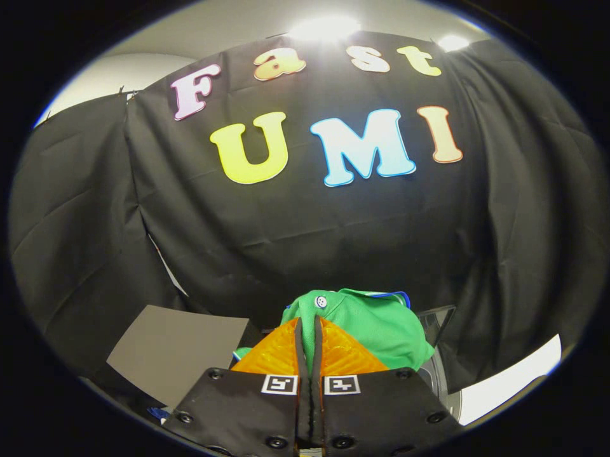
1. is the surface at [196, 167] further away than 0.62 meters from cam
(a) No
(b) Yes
b
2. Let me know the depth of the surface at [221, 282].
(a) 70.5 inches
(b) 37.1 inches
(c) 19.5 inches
b
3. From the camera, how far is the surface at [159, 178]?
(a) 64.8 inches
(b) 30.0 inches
b
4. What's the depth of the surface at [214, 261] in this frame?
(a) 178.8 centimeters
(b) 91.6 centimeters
b
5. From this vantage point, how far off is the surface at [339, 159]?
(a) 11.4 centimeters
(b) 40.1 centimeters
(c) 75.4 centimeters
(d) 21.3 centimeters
c
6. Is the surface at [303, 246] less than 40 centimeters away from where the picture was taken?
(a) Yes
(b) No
b
